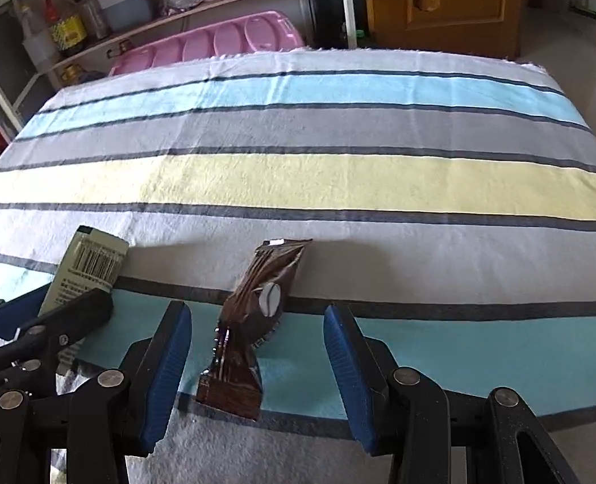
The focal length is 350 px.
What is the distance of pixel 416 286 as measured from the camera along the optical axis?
15.1 centimetres

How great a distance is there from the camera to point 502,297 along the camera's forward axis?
0.460 feet

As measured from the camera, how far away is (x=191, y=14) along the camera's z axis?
88.9cm

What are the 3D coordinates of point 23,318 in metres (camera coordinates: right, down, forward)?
(-0.137, 0.042, 0.134)

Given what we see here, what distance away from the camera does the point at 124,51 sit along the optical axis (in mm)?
932

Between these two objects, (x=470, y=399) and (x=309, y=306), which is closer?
(x=470, y=399)

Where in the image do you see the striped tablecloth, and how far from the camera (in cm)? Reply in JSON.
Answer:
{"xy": [313, 183], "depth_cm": 19.4}

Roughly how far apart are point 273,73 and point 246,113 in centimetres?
6.2

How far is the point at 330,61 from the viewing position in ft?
0.908

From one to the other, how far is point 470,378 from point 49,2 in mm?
1249

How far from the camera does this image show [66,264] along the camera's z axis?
14.6 centimetres

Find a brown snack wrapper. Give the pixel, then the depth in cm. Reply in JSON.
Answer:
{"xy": [251, 325], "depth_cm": 12.9}

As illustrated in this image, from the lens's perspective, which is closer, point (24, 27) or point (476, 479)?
point (476, 479)

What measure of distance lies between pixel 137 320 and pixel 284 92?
19.8 centimetres

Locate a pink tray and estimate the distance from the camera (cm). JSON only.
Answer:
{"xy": [211, 44], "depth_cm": 79.9}

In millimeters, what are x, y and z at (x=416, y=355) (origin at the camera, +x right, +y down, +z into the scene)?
(49, 46, 132)

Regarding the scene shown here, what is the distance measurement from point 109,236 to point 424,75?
259mm

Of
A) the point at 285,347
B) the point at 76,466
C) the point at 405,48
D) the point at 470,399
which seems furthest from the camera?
the point at 405,48

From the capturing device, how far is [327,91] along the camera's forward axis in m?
0.250

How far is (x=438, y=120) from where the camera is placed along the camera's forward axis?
0.709ft
